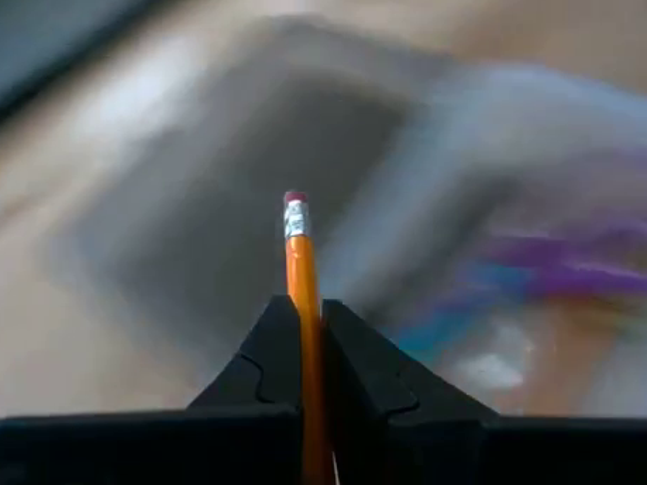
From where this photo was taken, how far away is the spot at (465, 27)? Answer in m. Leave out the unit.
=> 0.325
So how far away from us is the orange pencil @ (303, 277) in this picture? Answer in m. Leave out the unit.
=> 0.105
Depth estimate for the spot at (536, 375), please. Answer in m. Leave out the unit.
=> 0.202
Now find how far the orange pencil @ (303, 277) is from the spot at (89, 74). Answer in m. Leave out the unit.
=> 0.354
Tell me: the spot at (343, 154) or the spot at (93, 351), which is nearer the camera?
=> spot at (93, 351)
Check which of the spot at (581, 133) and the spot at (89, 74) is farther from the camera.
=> spot at (89, 74)
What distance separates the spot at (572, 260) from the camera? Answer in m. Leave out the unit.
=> 0.226
